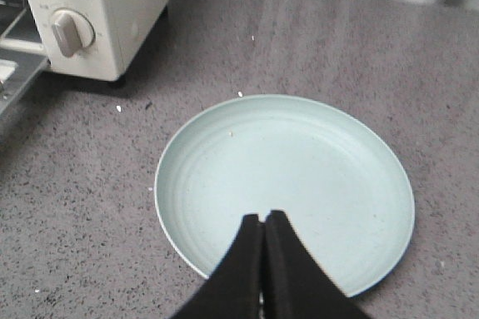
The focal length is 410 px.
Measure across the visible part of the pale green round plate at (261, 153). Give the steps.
Real size: about 19.7 cm
Edges: (157, 174), (413, 208)
Size in the image = sqrt((413 - 157)^2 + (208 - 174)^2) = 258 px
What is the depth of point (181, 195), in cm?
32.3
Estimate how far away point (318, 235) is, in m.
0.313
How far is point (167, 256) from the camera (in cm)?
29.3
